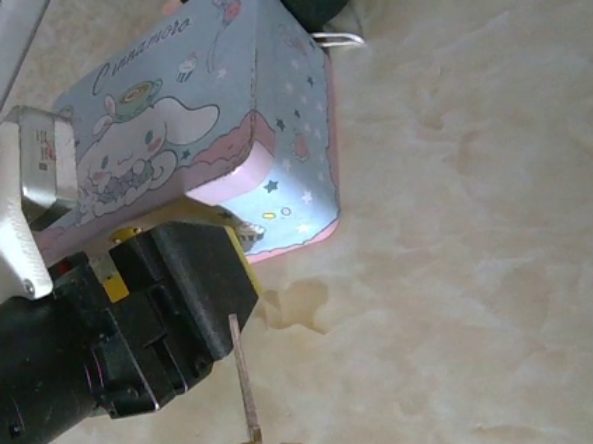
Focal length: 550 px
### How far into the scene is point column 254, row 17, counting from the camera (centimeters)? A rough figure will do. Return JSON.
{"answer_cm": 26}

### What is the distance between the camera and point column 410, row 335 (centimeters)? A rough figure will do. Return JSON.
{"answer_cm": 23}

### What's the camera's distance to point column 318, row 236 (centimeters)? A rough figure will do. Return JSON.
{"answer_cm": 28}

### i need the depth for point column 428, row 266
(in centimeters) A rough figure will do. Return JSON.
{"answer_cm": 24}

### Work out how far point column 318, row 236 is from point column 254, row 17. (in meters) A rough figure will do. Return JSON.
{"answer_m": 0.11}

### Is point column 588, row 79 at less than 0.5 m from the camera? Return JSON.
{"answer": true}

